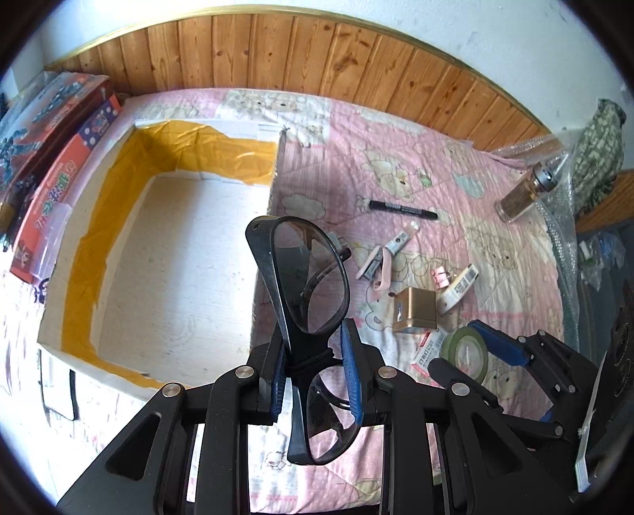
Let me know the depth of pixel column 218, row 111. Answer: 0.421 m
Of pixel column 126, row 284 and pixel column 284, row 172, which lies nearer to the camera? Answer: pixel column 126, row 284
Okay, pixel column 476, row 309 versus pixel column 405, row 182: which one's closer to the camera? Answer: pixel column 476, row 309
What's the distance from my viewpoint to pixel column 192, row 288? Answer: 0.280 m
